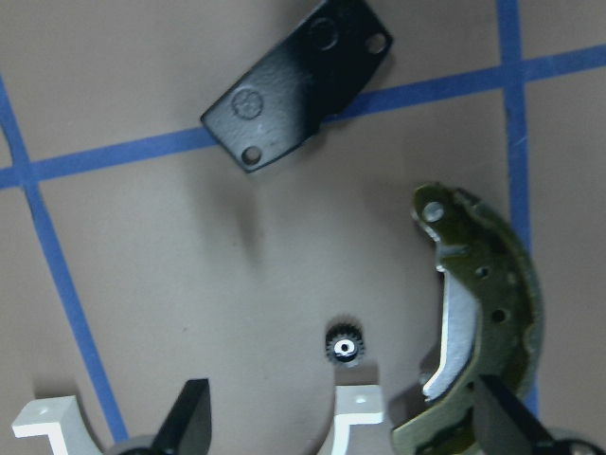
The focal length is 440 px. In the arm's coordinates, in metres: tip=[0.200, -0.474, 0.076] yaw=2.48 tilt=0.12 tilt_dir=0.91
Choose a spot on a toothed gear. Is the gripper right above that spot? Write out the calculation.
Toothed gear: pixel (344, 338)
Where the gripper would land: (329, 304)
Offset right in the image ≈ 0.008 m
Offset up in the image ≈ -0.018 m
Image right, in the arm's axes = (cos(yaw), sin(yaw)) = (cos(2.48), sin(2.48)) = (-0.789, 0.614)
Image up, in the arm's axes = (-sin(yaw), cos(yaw)) = (-0.614, -0.789)
Move = offset right × image right + offset up × image up = 0.008 × (-0.789, 0.614) + (-0.018) × (-0.614, -0.789) = (0.005, 0.019) m
Goal = tip + move = (0.200, -0.474) + (0.005, 0.019) = (0.205, -0.455) m
Distance to move = √(0.005² + 0.019²) = 0.01965 m
Lined up (within 0.02 m)? 0.01965 < 0.02, so yes
